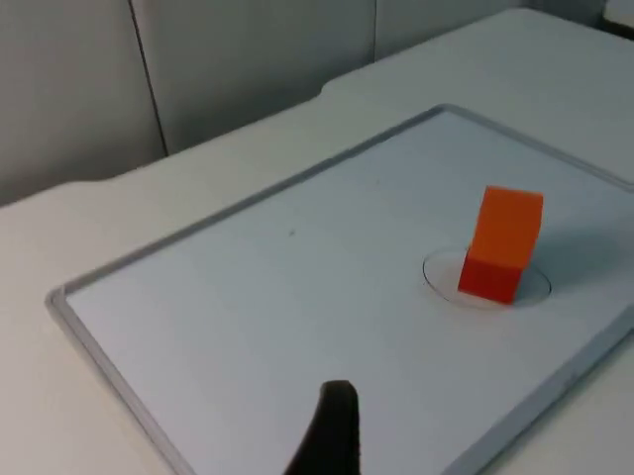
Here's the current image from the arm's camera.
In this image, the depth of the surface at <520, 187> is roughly 713 mm.
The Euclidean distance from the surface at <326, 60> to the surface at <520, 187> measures 410 mm.
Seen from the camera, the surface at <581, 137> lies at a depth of 803 mm.
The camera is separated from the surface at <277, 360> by 530 mm.
